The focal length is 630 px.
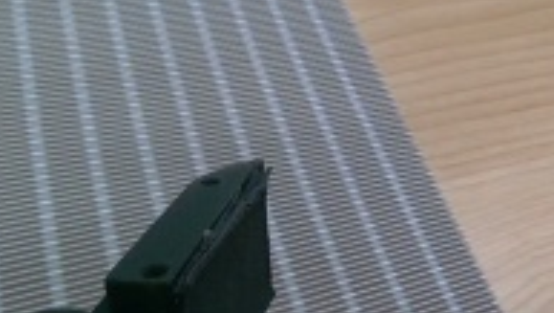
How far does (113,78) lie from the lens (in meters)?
0.194

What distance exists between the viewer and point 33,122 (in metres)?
0.183

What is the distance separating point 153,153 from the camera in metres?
0.179

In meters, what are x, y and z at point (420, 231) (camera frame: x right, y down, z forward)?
(0.040, 0.021, 0.170)

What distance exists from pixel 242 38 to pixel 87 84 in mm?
49

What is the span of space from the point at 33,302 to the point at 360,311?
0.244 feet

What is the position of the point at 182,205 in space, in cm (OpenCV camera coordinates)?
(-1.2, 0.7, 8.8)

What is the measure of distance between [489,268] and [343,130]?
0.196 feet

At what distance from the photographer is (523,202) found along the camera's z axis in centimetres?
17.8

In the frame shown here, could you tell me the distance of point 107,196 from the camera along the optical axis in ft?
0.558

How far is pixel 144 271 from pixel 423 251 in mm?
108

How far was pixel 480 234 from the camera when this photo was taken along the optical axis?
171 millimetres

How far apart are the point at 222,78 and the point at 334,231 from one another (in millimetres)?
61

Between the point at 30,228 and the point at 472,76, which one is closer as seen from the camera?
the point at 30,228

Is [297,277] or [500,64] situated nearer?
[297,277]

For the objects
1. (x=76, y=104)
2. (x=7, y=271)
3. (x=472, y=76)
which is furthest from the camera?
(x=472, y=76)

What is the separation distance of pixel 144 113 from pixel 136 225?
0.037 m

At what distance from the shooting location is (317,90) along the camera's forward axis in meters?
0.198

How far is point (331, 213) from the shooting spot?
17.1 centimetres

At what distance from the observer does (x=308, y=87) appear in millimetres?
199

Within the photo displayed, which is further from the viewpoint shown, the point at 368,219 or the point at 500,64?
the point at 500,64

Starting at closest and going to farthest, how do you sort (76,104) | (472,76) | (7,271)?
(7,271)
(76,104)
(472,76)

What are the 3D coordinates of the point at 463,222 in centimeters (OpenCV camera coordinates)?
(5.3, 1.9, 17.3)
